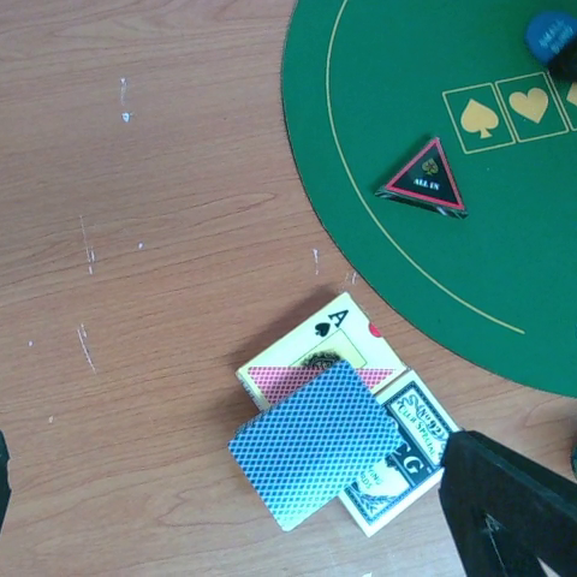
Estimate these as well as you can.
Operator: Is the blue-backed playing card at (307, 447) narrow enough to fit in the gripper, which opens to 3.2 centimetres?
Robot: nope
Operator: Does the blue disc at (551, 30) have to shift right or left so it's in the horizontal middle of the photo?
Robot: left
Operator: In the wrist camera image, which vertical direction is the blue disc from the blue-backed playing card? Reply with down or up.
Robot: up
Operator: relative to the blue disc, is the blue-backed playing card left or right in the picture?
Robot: left
